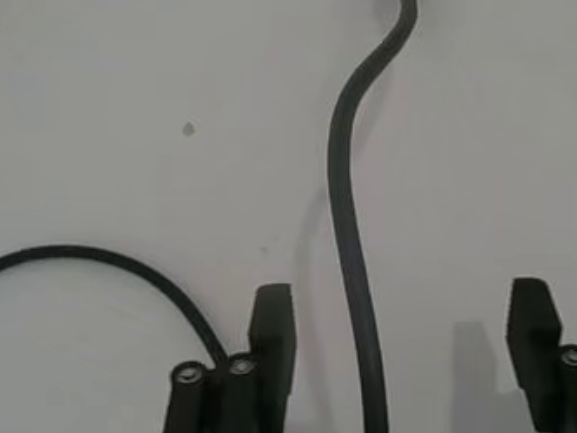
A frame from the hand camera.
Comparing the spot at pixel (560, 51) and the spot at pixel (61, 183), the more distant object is the spot at pixel (61, 183).
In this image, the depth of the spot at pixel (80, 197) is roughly 321 mm.
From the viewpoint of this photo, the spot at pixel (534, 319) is 151 mm away.
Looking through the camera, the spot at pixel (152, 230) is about 300 mm away.
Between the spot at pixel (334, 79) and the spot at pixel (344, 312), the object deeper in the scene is the spot at pixel (334, 79).
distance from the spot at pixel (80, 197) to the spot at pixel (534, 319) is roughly 227 mm
